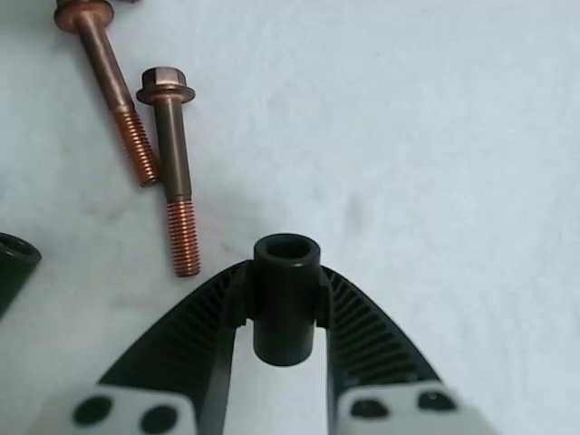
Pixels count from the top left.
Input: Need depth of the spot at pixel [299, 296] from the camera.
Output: 0.119 metres
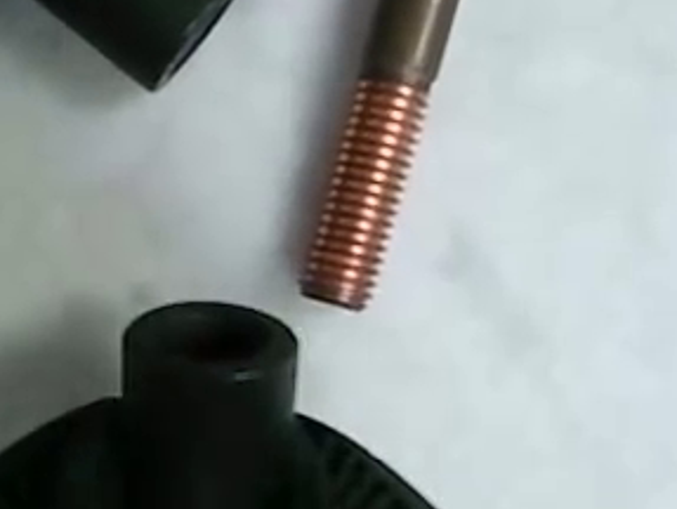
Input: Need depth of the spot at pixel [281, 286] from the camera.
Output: 0.134 metres
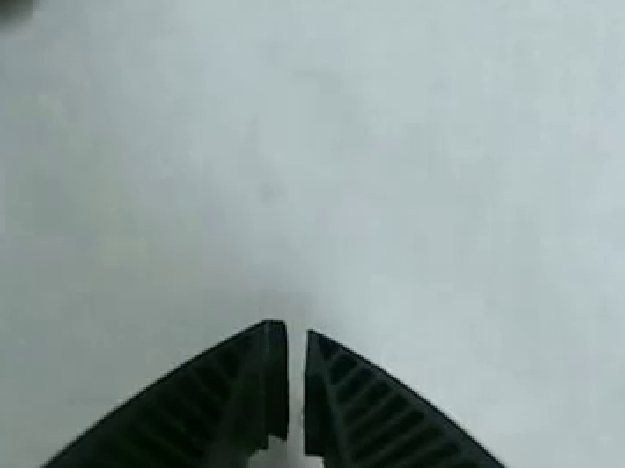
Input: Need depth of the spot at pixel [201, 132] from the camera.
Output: 0.164 metres
